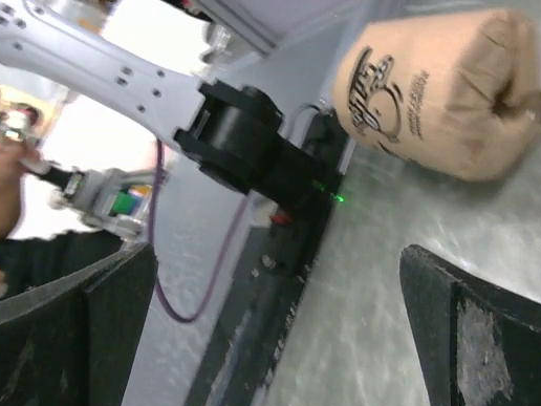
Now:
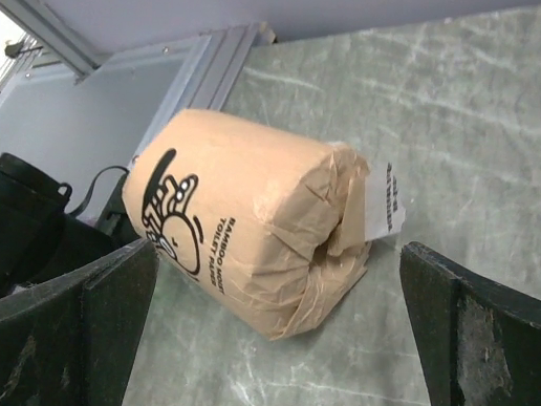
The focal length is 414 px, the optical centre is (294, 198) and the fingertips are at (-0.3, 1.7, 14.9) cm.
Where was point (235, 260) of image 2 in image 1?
[430, 102]
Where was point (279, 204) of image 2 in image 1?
[462, 50]
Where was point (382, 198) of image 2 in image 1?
out of view
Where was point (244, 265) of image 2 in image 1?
[438, 102]
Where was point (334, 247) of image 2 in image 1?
[511, 97]
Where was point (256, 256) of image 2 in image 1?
[448, 91]
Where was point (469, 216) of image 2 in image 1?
out of view
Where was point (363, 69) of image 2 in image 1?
out of view
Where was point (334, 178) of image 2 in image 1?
[508, 28]
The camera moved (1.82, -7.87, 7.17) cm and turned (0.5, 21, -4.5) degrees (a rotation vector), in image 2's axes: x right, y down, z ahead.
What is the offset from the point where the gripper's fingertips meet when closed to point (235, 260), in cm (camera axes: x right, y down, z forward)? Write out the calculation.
Same point in image 1: (430, 102)
Lens distortion: small
With the camera's turn undone = (430, 102) rotated by (-0.5, -21, 4.5) degrees = (280, 115)
Disparity in y = 115 - 260 = -145 px
Pixels from centre = 115 - 198 = -83 px
Depth = (focal length * move down - pixels from centre * move ahead) / disparity = (414 * (-7.87) - (-83) * 7.17) / (-145) = (-3258.18 - (-595.11)) / (-145) = -2663.07 / (-145) = 18.4 cm
Right of the camera = (x - centre x) * depth / focal length = (235 - 294) * 18.4 / 414 = -2.6 cm
Down from the camera = (y - centre y) * depth / focal length = (260 - 198) * 18.4 / 414 = 2.8 cm
From the fingertips = (right, down, depth) - fingertips = (-2.6, 2.8, 18.4) - (-0.3, 1.7, 14.9) = (-2.3, 1.1, 3.5) cm
Between the fingers? no
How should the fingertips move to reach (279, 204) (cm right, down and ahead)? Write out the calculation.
Same point in image 1: (462, 50)
Lens distortion: small
With the camera's turn undone = (462, 50) rotated by (-0.5, -21, 4.5) degrees = (312, 72)
Disparity in y = 72 - 204 = -132 px
Pixels from centre = 72 - 198 = -126 px
Depth = (focal length * move down - pixels from centre * move ahead) / disparity = (414 * (-7.87) - (-126) * 7.17) / (-132) = (-3258.18 - (-903.42)) / (-132) = -2354.76 / (-132) = 17.8 cm
Right of the camera = (x - centre x) * depth / focal length = (279 - 294) * 17.8 / 414 = -0.6 cm
Down from the camera = (y - centre y) * depth / focal length = (204 - 198) * 17.8 / 414 = 0.3 cm
From the fingertips = (right, down, depth) - fingertips = (-0.6, 0.3, 17.8) - (-0.3, 1.7, 14.9) = (-0.3, -1.4, 2.9) cm
Between the fingers? no
